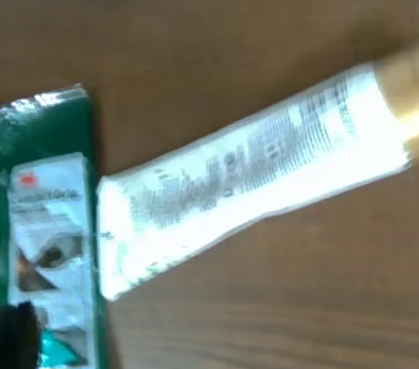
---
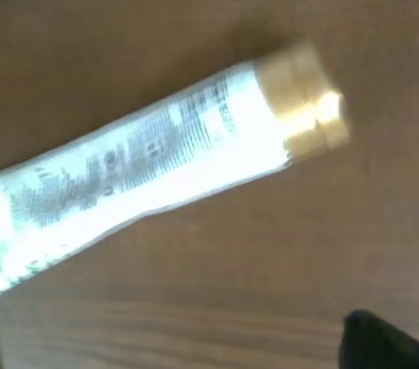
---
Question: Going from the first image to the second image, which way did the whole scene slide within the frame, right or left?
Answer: left

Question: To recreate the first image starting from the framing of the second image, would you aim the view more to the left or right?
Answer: left

